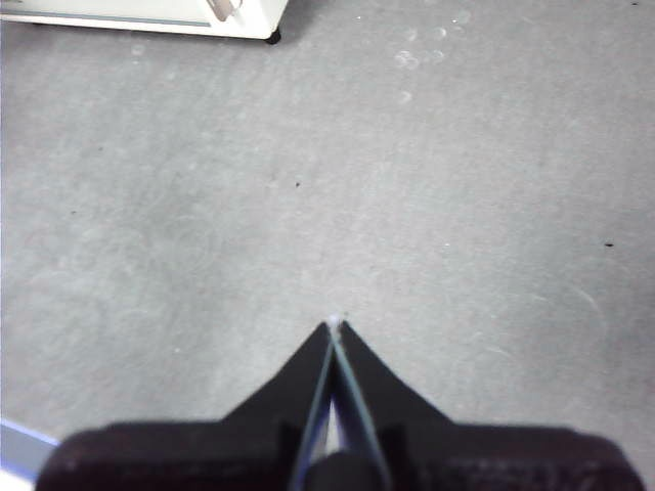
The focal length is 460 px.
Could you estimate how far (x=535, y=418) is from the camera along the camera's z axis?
30.0cm

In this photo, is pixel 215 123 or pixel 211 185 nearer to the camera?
pixel 211 185

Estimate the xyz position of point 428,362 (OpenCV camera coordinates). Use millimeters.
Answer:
(66, 84, 327)

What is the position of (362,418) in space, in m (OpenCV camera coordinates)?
(0.005, 0.031, 0.082)

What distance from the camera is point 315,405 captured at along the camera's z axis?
0.087 m

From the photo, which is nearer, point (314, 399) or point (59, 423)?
point (314, 399)

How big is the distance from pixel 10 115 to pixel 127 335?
0.320m

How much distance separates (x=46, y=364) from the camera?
0.381 m

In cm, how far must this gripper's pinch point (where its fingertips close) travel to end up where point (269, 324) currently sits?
23.6

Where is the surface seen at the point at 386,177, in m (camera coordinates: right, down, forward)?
(0.043, -0.057, 0.395)

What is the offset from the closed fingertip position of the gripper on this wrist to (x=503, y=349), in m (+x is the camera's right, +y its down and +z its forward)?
(0.116, 0.047, 0.187)

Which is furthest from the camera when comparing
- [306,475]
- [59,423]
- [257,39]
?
[257,39]

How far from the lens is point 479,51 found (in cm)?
43.1

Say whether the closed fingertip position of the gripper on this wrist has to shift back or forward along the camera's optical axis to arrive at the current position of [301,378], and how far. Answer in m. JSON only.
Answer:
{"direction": "back", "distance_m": 0.041}

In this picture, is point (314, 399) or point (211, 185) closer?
point (314, 399)

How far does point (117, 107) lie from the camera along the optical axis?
487 millimetres

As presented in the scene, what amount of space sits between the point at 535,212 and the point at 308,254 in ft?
0.594

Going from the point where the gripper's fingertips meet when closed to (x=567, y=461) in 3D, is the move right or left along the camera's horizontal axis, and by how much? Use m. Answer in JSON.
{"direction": "right", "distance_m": 0.026}

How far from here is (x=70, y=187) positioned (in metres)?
0.455

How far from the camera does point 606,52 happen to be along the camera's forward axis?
40.4 cm

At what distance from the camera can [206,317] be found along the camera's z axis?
373mm

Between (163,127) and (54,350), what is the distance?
22.9 centimetres

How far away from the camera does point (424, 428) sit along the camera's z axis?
0.057 meters

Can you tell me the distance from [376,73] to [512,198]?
182 millimetres

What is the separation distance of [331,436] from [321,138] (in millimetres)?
255

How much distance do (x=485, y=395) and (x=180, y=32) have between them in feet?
1.455

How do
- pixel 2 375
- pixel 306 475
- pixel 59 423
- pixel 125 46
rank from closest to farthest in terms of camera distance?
pixel 306 475, pixel 59 423, pixel 2 375, pixel 125 46
